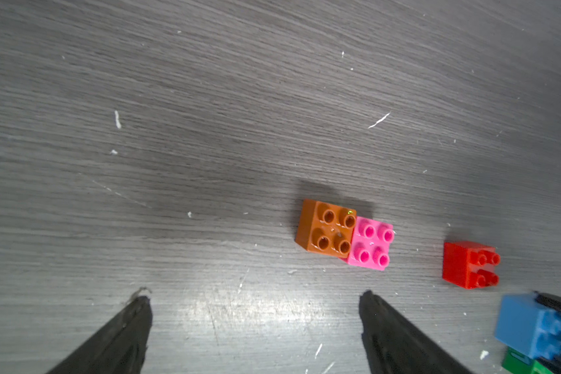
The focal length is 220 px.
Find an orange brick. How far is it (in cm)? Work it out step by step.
Position in the image: (327, 222)
Opposite edges: (320, 253), (331, 204)
Span in the image = sqrt((331 - 320)**2 + (253 - 204)**2) = 50 px
Actual span ~ 3.0 cm
Distance = focal length * actual span / span in the image = 220 * 3.0 / 50 = 13.2 cm
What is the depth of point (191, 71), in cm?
13.9
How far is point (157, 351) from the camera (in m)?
0.137
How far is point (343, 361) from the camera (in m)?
0.172
